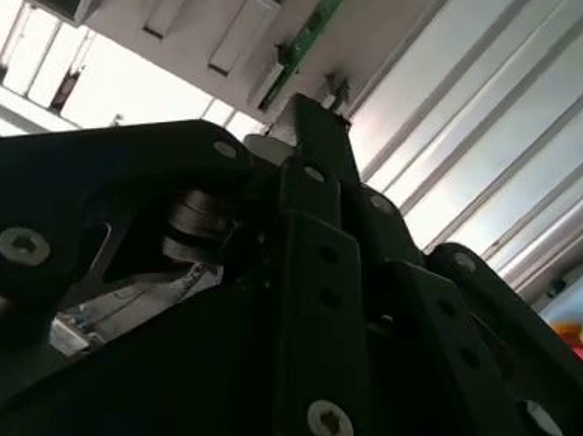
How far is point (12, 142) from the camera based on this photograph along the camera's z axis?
89 millimetres

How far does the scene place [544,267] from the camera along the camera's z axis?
462 mm

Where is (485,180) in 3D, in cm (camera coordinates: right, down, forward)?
(13.3, -2.6, 41.5)

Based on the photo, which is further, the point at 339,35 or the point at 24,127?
the point at 24,127

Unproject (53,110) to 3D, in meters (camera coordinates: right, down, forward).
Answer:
(-0.156, -0.070, 0.381)

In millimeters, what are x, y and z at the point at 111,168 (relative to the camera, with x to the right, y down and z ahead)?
(-29, -8, 95)

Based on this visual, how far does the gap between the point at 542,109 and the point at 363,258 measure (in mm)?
310

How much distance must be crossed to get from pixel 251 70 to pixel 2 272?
0.297 metres

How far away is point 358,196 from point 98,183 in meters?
0.061

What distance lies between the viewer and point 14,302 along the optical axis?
2.69 inches

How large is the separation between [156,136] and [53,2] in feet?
0.759

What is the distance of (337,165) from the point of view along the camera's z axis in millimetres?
143

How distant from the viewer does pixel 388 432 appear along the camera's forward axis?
8.1 centimetres

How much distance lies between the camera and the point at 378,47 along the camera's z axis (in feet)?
1.144

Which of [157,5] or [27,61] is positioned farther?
[27,61]

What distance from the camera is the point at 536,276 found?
1.530ft

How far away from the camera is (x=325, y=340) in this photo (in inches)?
3.17

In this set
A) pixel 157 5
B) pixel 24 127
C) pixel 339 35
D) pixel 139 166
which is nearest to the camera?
pixel 139 166

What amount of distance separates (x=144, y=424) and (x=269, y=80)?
28.9 cm

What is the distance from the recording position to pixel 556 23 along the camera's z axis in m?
0.348

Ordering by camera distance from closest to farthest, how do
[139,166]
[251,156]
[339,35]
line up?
[139,166] < [251,156] < [339,35]

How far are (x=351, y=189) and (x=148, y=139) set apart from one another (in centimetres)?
4.9

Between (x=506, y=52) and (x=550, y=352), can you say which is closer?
(x=550, y=352)
